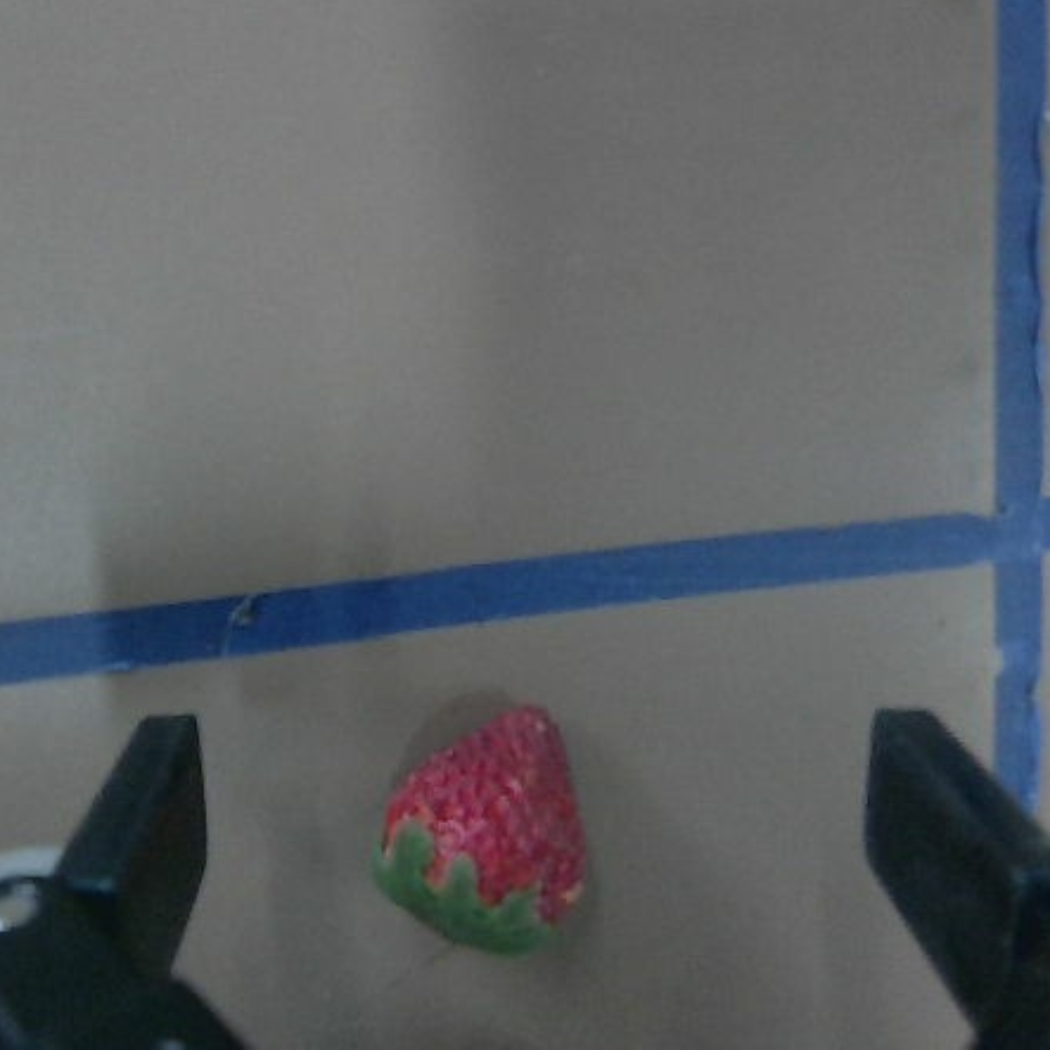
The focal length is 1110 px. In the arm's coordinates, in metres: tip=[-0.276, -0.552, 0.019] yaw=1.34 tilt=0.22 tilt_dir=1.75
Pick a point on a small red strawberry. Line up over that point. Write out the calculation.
Small red strawberry: at (484, 826)
Going straight down, the gripper lands at: (503, 704)
Error right in the picture ≈ -0.006 m
Error up in the picture ≈ -0.012 m
Picture right, in the arm's axes = (cos(yaw), sin(yaw)) = (cos(1.34), sin(1.34)) = (0.229, 0.973)
Picture up, in the arm's axes = (-sin(yaw), cos(yaw)) = (-0.973, 0.229)
Move = error right × picture right + error up × picture up = -0.006 × (0.229, 0.973) + (-0.012) × (-0.973, 0.229) = (0.010, -0.009) m
Target = tip + move = (-0.276, -0.552) + (0.010, -0.009) = (-0.266, -0.561) m
Length of the move = √(0.010² + (-0.009)²) = 0.013 m
Lined up already (within 0.02 m)? 0.013 < 0.02, so yes
